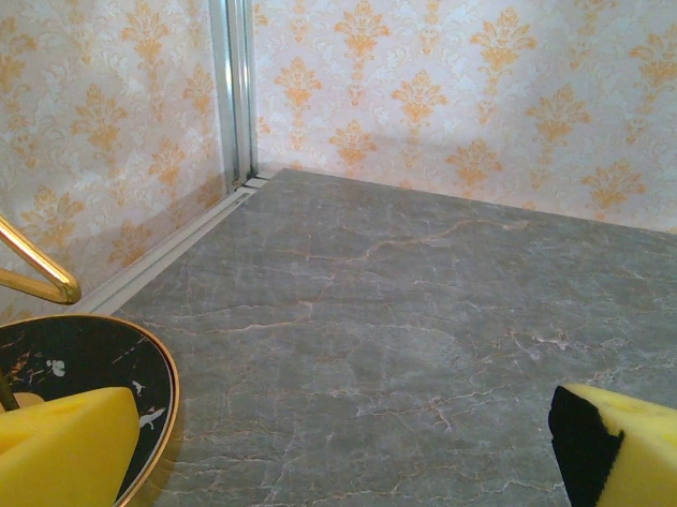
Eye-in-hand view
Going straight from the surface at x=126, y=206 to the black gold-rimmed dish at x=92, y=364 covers 21.8 cm.
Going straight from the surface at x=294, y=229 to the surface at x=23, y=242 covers 28.7 cm.
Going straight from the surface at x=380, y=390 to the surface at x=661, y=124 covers 38.1 cm.
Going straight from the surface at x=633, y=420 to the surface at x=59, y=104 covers 38.3 cm.
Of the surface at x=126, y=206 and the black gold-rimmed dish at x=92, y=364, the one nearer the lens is the black gold-rimmed dish at x=92, y=364.
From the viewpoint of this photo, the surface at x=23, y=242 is 11.5 cm away.
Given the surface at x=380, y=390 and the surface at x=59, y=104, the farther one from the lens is the surface at x=59, y=104.
